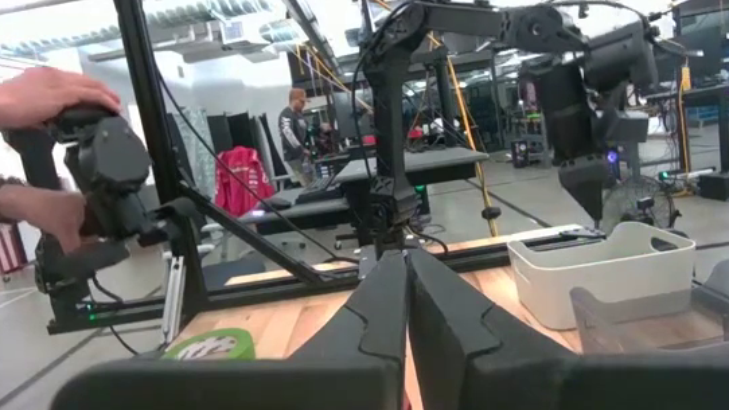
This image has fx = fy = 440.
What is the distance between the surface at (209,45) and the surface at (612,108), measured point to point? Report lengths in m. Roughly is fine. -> About 5.09 m
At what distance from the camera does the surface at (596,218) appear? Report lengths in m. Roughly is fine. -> About 0.57 m
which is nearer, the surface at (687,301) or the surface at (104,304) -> The surface at (687,301)
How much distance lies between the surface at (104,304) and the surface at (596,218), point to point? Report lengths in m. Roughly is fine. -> About 0.84 m
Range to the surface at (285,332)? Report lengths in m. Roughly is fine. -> About 0.65 m
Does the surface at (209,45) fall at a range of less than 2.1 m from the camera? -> Nope
